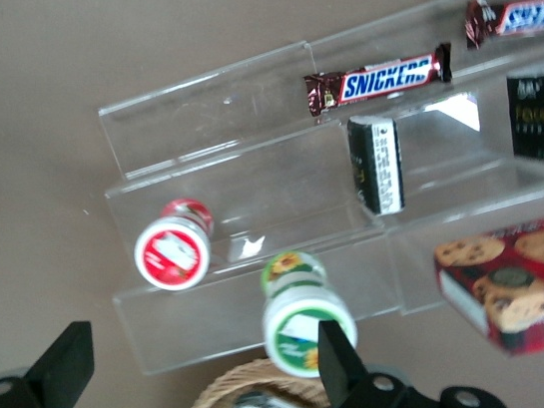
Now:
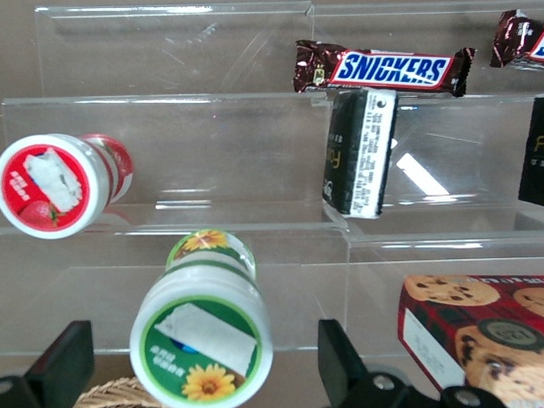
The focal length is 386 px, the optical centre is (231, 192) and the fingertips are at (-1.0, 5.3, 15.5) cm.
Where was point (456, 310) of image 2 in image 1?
[471, 269]
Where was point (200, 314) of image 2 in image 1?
[304, 318]
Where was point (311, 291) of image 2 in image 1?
[369, 275]
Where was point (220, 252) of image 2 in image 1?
[299, 271]
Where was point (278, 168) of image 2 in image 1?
[318, 185]
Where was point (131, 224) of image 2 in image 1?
[226, 261]
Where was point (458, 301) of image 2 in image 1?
[473, 261]
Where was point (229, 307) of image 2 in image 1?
[320, 310]
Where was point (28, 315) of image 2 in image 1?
[176, 340]
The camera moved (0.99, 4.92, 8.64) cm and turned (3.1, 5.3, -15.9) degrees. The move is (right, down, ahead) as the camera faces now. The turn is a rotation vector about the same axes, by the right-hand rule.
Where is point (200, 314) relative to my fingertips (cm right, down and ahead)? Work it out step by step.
In image 1: (304, 318)
Lens distortion: small
Without the rotation = (304, 318) rotated by (-3.1, -5.3, 15.9) degrees = (229, 351)
Shift in y = 351 - 314 = 37 px
Pixels from centre = 351 - 192 = 159 px
Depth = (focal length * move down - pixels from centre * move ahead) / shift = (386 * 4.92 - 159 * 8.64) / 37 = (1899.12 - 1373.76) / 37 = 525.36 / 37 = 14.2 cm
Right of the camera = (x - centre x) * depth / focal length = (200 - 231) * 14.2 / 386 = -1.1 cm
Down from the camera = (y - centre y) * depth / focal length = (314 - 192) * 14.2 / 386 = 4.5 cm
From the fingertips = (right, down, depth) - fingertips = (-1.1, 4.5, 14.2) - (-1.0, 5.3, 15.5) = (-0.1, -0.8, -1.3) cm
Between the fingers? yes
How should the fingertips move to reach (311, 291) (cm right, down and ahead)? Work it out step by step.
In image 1: (369, 275)
Lens distortion: small
Without the rotation = (369, 275) rotated by (-3.1, -5.3, 15.9) degrees = (302, 324)
Shift in y = 324 - 291 = 33 px
Pixels from centre = 324 - 192 = 132 px
Depth = (focal length * move down - pixels from centre * move ahead) / shift = (386 * 4.92 - 132 * 8.64) / 33 = (1899.12 - 1140.48) / 33 = 758.64 / 33 = 23.0 cm
Right of the camera = (x - centre x) * depth / focal length = (311 - 231) * 23.0 / 386 = 4.8 cm
Down from the camera = (y - centre y) * depth / focal length = (291 - 192) * 23.0 / 386 = 5.9 cm
From the fingertips = (right, down, depth) - fingertips = (4.8, 5.9, 23.0) - (-1.0, 5.3, 15.5) = (5.8, 0.6, 7.5) cm
Between the fingers? no
